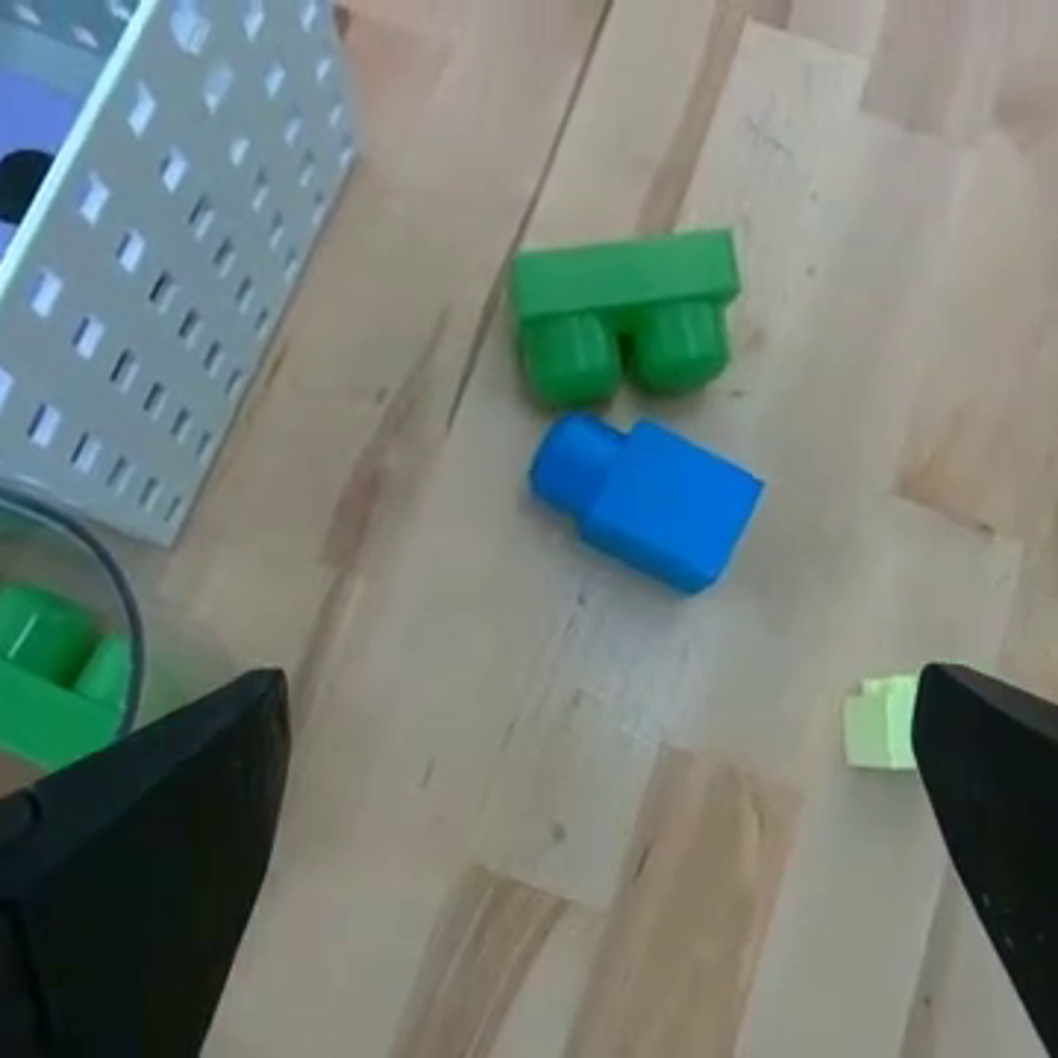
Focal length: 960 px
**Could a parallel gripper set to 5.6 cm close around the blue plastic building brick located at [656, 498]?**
yep

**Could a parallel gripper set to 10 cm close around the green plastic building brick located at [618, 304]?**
yep

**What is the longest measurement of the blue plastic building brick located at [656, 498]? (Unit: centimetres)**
5.8 cm

